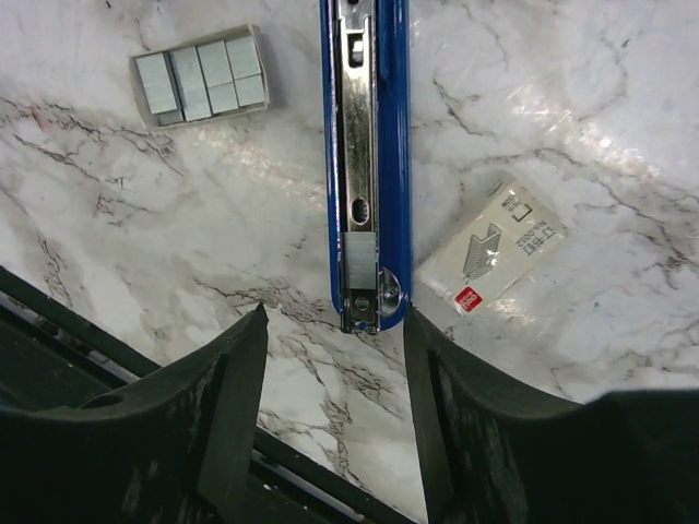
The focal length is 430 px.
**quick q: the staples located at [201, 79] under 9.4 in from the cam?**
Yes.

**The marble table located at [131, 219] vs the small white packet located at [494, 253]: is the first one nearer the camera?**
No.

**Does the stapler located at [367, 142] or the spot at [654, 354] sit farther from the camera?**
spot at [654, 354]

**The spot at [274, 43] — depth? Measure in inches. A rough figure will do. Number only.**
7

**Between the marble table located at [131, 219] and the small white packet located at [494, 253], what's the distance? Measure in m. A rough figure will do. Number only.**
0.17

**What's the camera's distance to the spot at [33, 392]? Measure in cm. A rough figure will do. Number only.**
26

